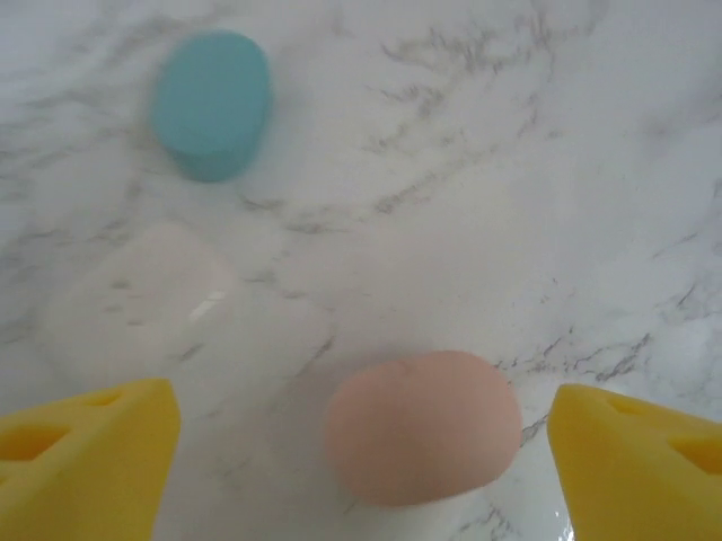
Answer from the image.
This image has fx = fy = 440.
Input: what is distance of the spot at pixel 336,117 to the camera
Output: Roughly 19.5 centimetres
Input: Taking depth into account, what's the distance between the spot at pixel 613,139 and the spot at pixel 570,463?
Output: Roughly 16.8 centimetres
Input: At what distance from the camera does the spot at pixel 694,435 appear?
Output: Roughly 7.0 centimetres
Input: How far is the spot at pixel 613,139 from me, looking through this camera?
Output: Roughly 20.1 centimetres
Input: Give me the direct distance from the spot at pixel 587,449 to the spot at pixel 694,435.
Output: Roughly 1.8 centimetres
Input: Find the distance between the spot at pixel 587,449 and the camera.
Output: Roughly 8.3 centimetres
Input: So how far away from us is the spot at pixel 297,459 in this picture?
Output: Roughly 14.4 centimetres
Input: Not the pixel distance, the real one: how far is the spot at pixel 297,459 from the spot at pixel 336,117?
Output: Roughly 13.9 centimetres
